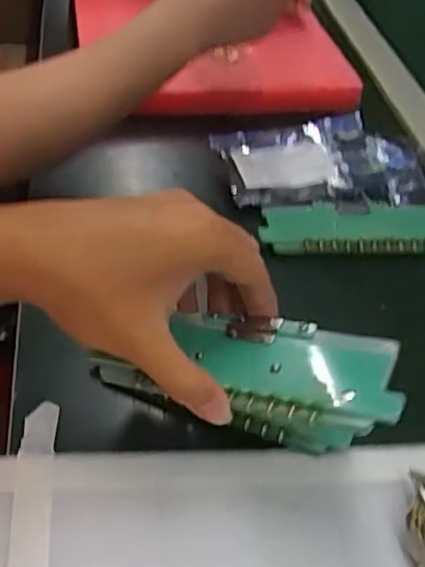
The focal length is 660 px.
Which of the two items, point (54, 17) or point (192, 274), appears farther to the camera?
point (54, 17)

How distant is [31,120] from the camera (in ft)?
1.72

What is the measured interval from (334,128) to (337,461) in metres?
0.35

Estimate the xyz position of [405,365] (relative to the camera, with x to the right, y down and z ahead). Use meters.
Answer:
(0.135, 0.061, 0.486)

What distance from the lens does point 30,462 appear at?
329mm

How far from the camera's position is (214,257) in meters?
0.30

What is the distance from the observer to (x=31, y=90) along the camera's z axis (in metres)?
0.50

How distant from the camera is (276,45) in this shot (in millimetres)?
795

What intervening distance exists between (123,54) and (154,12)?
1.73 inches

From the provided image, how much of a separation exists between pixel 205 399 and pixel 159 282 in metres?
0.06

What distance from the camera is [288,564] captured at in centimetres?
30.5

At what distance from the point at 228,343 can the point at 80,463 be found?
0.10 m

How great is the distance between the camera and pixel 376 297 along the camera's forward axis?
509 millimetres

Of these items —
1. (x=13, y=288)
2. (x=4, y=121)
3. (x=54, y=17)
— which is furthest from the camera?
(x=54, y=17)

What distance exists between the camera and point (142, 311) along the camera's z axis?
0.29 metres

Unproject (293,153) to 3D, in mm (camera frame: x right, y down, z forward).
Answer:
(66, -104, 614)

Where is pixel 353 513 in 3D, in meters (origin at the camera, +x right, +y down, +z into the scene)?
(0.073, 0.118, 0.332)

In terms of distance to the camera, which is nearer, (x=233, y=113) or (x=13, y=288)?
(x=13, y=288)

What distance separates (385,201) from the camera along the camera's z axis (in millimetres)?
577

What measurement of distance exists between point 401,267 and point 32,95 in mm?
298

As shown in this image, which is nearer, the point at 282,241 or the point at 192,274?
the point at 192,274

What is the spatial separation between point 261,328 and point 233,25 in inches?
13.01

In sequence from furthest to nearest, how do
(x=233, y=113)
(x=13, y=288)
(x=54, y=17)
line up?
(x=54, y=17)
(x=233, y=113)
(x=13, y=288)
